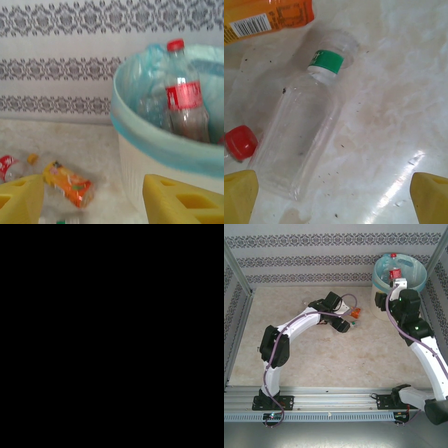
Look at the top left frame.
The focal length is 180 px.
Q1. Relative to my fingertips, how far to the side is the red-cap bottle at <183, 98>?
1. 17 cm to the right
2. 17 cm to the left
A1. 1.

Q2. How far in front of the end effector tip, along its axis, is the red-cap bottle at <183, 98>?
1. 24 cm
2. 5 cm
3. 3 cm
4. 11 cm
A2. 1.

